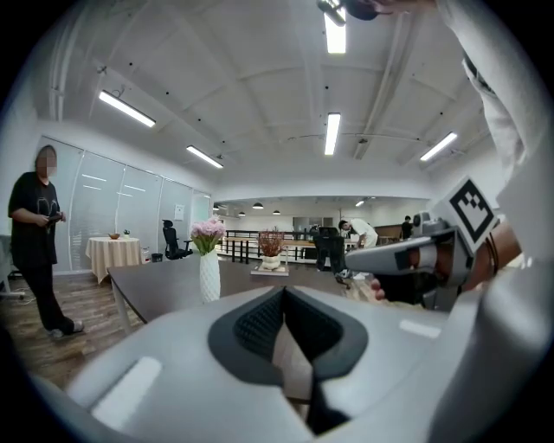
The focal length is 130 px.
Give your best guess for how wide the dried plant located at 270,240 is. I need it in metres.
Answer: 0.151 m.
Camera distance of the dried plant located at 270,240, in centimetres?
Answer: 78.5 cm.
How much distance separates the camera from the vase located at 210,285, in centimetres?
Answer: 38.2 cm.
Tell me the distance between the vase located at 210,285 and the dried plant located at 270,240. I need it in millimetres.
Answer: 449 mm.
